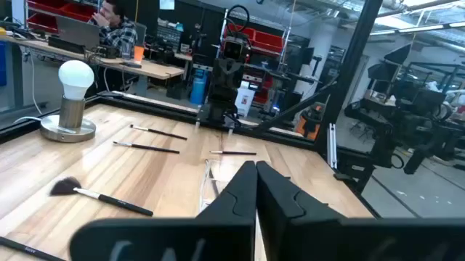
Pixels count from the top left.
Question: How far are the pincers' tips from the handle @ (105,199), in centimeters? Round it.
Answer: about 31 cm

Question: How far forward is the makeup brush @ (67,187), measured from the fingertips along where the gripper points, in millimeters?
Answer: about 201 mm

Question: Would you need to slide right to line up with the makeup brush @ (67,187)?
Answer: no

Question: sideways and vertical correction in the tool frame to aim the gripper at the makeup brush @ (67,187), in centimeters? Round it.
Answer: 26 cm to the left / 14 cm down

